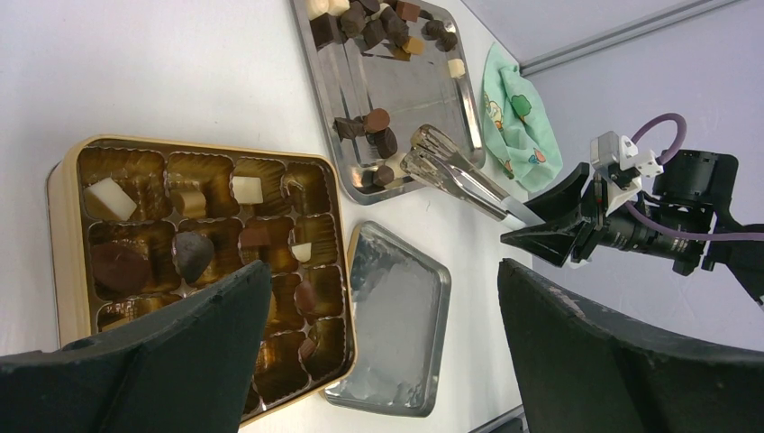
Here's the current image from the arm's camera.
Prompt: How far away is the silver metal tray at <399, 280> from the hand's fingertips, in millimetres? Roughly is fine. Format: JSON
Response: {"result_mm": 315}

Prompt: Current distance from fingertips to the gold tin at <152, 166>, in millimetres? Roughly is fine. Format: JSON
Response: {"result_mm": 177}

